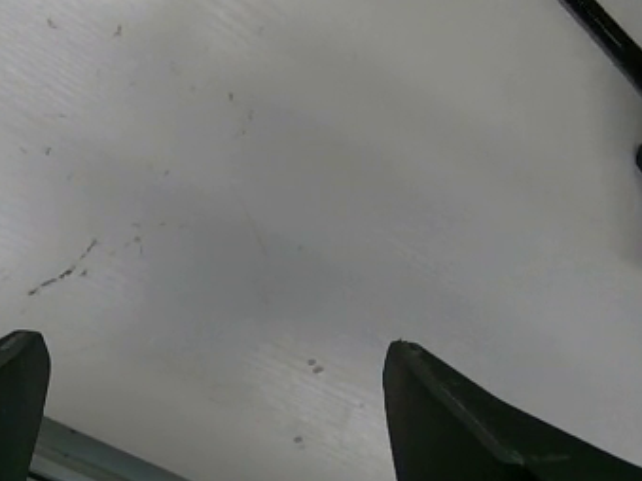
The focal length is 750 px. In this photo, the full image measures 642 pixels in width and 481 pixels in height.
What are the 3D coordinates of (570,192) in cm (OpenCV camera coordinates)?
(11.1, -2.1, 34.9)

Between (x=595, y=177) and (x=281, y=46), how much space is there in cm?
15.4

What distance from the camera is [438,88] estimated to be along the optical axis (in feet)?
1.06

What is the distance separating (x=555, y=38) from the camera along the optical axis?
326 mm

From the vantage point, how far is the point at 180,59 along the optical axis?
0.30 meters

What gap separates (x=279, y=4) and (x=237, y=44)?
2.3 cm

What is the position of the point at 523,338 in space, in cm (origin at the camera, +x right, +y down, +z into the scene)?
(9.6, 4.7, 36.8)

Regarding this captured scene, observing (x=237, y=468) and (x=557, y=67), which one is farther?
(x=237, y=468)

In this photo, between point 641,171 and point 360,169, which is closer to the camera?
point 360,169

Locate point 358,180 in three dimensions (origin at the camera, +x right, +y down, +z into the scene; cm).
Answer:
(1.6, -2.6, 32.9)

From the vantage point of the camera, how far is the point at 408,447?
0.13m

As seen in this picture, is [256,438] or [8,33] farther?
[256,438]

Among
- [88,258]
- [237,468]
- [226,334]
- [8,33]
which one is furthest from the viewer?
[237,468]

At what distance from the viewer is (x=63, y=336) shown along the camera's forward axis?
32.5 cm

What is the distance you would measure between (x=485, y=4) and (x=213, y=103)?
0.12m

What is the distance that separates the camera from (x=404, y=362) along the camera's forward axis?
13.4cm

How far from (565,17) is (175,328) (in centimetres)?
21.3

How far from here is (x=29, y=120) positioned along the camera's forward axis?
295mm

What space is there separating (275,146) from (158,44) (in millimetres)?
64

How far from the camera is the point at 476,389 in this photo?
0.12 m

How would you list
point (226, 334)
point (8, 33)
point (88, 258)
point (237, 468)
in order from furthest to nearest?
point (237, 468)
point (226, 334)
point (88, 258)
point (8, 33)

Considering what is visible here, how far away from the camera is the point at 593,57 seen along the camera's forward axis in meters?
0.33

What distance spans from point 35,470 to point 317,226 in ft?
0.60
